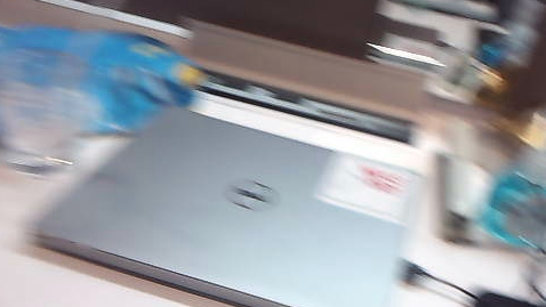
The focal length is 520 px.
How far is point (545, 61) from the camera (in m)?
0.715
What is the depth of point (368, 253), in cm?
48.3
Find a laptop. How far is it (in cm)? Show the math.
Position in the image: (239, 216)
Opposite edges: (103, 164), (403, 254)
Size in pixels = √((403 - 103)² + (254 - 164)²) = 313 px
Real size ≈ 31.2 cm
Distance = focal length × real size / size in pixels = 520 × 31.2 / 313 = 51.8 cm
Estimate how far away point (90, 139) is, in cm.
58.4
